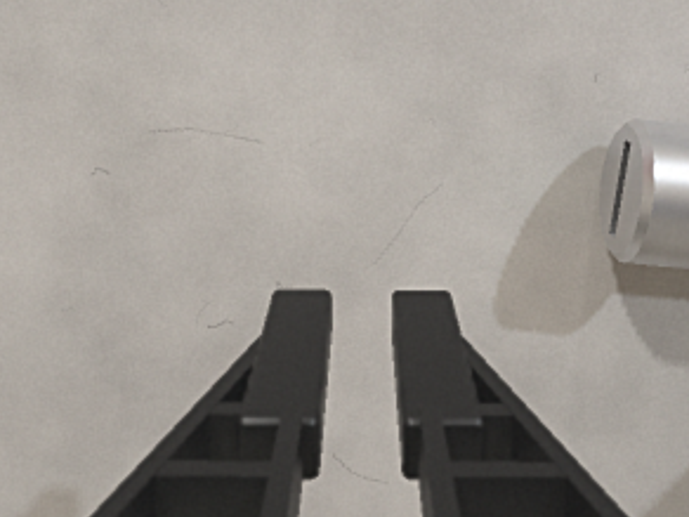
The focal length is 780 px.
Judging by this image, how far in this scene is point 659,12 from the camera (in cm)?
20.5

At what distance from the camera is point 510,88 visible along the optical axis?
21.5 cm

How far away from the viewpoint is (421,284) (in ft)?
0.78

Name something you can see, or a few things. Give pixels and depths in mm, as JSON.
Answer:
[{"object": "bolt", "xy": [685, 199], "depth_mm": 185}]

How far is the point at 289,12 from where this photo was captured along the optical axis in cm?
21.0

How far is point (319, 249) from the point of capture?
0.768 ft
